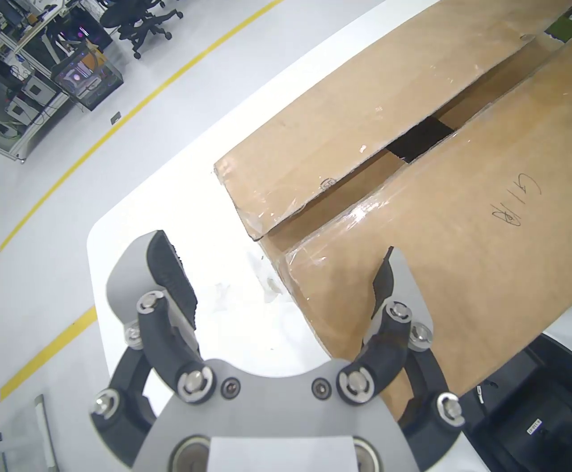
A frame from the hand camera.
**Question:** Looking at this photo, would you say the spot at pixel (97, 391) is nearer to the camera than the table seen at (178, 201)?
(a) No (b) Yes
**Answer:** a

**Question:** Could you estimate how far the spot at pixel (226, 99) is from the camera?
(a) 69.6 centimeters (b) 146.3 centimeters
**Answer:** b

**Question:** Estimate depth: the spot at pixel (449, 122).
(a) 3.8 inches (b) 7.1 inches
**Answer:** b

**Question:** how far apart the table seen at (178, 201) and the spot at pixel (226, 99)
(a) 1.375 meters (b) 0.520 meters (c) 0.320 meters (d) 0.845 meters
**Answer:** a

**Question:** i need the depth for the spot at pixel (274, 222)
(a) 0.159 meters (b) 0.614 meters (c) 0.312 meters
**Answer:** a

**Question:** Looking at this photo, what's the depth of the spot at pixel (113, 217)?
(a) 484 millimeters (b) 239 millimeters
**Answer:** a

